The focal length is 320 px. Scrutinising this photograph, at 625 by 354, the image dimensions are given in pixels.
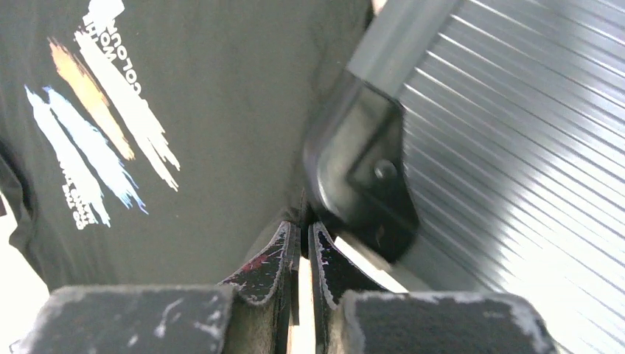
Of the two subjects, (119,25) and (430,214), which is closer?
(430,214)

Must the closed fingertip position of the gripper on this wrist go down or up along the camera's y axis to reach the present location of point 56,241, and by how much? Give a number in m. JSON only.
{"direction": "down", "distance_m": 0.069}

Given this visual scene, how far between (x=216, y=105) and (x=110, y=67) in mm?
148

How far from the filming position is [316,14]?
0.201 m

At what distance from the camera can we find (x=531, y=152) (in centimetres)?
7.4

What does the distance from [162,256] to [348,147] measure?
31.2 cm

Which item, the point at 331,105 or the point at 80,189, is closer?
the point at 331,105

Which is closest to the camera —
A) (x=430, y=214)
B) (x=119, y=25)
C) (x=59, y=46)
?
(x=430, y=214)

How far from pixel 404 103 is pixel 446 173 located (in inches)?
0.84

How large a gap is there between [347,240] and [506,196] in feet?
0.154

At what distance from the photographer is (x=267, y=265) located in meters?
0.088

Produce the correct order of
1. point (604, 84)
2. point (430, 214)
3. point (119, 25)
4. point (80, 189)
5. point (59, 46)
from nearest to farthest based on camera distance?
point (604, 84), point (430, 214), point (119, 25), point (59, 46), point (80, 189)

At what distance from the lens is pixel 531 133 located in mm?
73

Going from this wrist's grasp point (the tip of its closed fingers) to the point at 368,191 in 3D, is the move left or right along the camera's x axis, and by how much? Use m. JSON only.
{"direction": "right", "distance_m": 0.020}

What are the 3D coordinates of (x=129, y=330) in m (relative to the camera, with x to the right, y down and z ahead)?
(-0.018, 0.015, 0.031)

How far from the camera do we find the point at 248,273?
8.3 cm

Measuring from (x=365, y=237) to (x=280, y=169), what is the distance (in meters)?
0.150

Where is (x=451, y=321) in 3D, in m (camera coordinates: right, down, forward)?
(0.014, 0.014, 0.032)

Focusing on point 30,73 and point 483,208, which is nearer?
point 483,208

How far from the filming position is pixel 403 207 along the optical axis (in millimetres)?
90

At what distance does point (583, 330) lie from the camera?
7.6cm

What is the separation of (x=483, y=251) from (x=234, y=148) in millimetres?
211

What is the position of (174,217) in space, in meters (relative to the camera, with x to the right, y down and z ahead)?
(-0.137, 0.038, 0.315)

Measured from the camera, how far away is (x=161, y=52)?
0.278 meters

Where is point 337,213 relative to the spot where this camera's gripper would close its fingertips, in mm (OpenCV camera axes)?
(12, -10, -50)

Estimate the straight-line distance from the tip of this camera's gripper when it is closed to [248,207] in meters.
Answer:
0.124

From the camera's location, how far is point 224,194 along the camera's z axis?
0.274 meters
